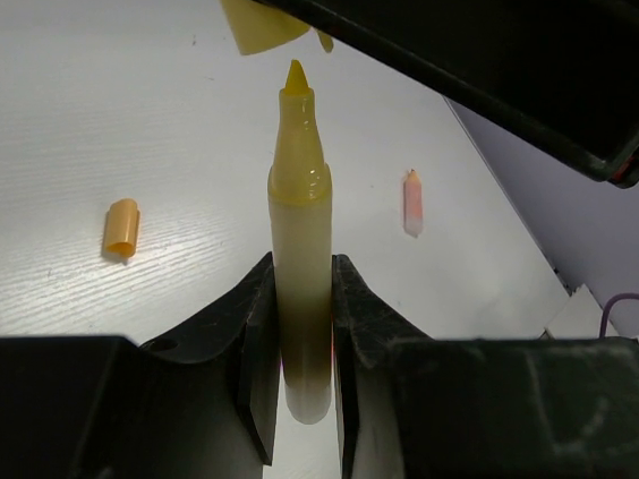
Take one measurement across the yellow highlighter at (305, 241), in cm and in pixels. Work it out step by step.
True size ≈ 1.3 cm
Edges: (272, 241), (330, 241)
Size in the image = 330 - 272 = 58 px
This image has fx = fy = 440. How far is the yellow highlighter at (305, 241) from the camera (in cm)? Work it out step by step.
Depth = focal length · true size / size in the image = 440 · 1.3 / 58 = 9.9 cm
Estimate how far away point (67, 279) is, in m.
0.312
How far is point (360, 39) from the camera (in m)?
0.074
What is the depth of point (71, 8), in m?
0.422
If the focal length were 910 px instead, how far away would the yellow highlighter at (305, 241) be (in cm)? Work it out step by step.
Depth = focal length · true size / size in the image = 910 · 1.3 / 58 = 20.4 cm
